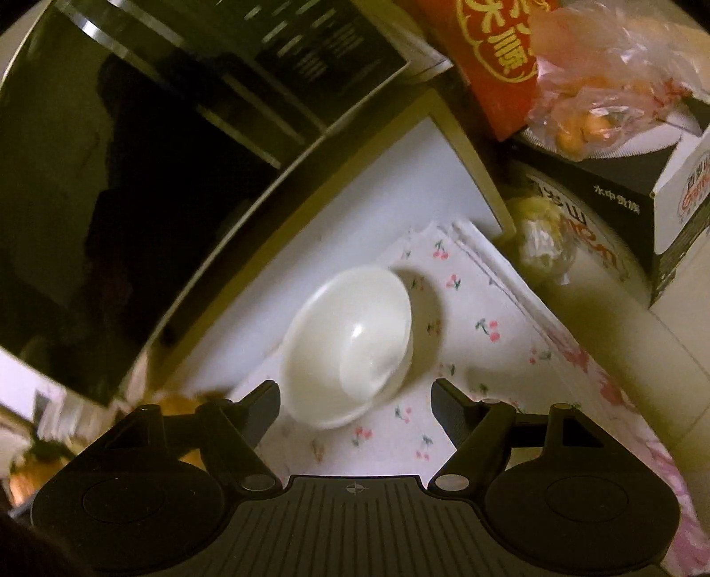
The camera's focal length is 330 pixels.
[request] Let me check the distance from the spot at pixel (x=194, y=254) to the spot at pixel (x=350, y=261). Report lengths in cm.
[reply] Going straight from the spot at pixel (x=194, y=254) to the spot at pixel (x=350, y=261) covers 14.6 cm.
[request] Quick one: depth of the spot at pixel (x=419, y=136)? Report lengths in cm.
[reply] In camera coordinates, the spot at pixel (x=419, y=136) has a depth of 25.2 cm.
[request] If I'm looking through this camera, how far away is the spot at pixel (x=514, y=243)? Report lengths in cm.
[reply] The camera depth at the spot at pixel (x=514, y=243) is 43.6 cm.
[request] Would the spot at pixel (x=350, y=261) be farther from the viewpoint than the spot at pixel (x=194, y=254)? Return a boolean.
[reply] True
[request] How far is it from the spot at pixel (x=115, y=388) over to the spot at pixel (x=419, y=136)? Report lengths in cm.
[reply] The actual distance between the spot at pixel (x=115, y=388) and the spot at pixel (x=419, y=136) is close to 38.1 cm.
